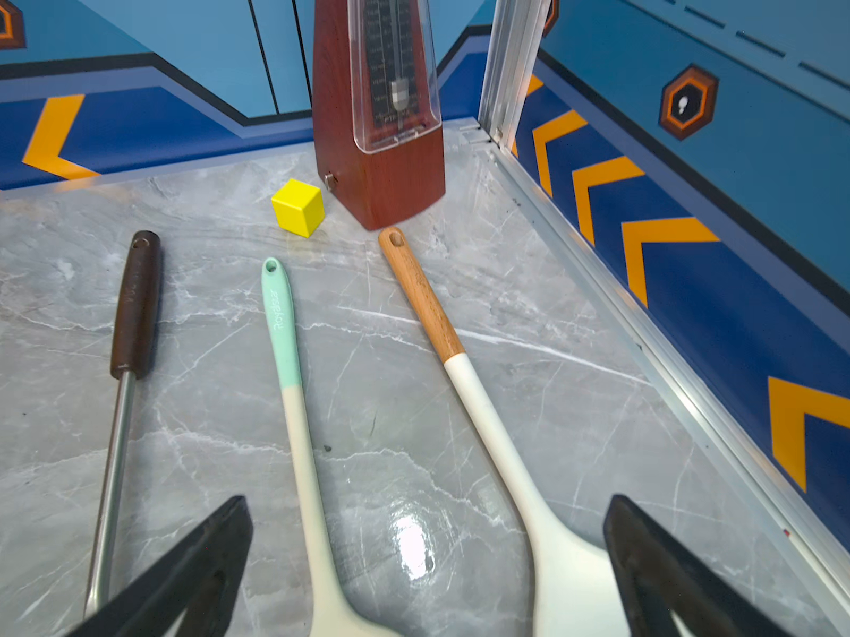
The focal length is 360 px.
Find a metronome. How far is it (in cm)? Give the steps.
Position in the image: (379, 166)
Edges: (313, 116), (439, 110)
Size in the image = √((439 − 313)² + (116 − 110)²) = 126 px
Actual size ≈ 10.6 cm
Distance = focal length × actual size ÷ size in the image = 360 × 10.6 ÷ 126 = 30.3 cm
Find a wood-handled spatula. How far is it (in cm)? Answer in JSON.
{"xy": [480, 397], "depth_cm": 22.4}
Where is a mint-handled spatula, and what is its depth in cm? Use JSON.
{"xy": [310, 468], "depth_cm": 19.9}
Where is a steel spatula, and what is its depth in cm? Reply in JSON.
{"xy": [117, 440], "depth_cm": 19.7}
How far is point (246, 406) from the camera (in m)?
0.225
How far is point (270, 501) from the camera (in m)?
0.197
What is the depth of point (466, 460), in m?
0.216
